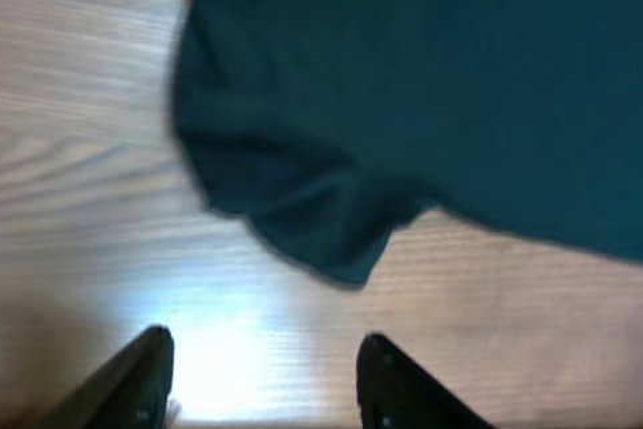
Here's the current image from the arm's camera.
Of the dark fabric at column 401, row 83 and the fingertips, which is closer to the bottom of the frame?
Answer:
the fingertips
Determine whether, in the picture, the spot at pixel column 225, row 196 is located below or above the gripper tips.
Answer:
above
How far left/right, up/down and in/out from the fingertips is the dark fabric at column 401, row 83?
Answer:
right: 9.1cm, then up: 1.2cm, then forward: 22.7cm
